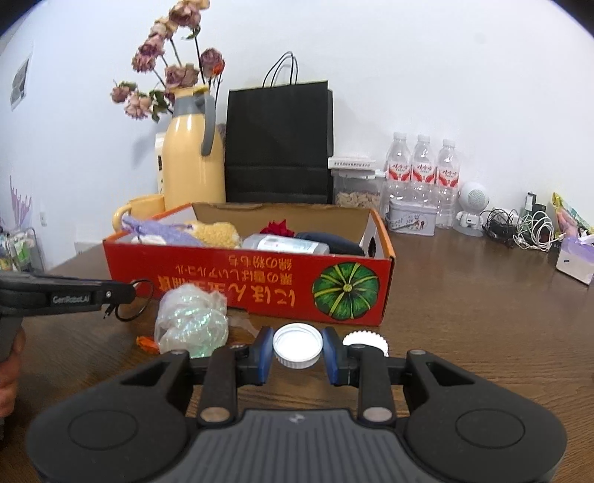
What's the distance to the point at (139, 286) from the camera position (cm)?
The camera is 28.8 centimeters from the point at (139, 286).
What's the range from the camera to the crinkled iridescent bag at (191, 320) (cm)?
The depth is 18.4 centimeters.
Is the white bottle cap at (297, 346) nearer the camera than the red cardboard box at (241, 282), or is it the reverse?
The white bottle cap is closest.
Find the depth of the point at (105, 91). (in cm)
It's roughly 71.0 centimeters from the lens.
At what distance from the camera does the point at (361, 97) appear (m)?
0.587 meters, roughly.
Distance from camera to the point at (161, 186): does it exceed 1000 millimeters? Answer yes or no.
No.
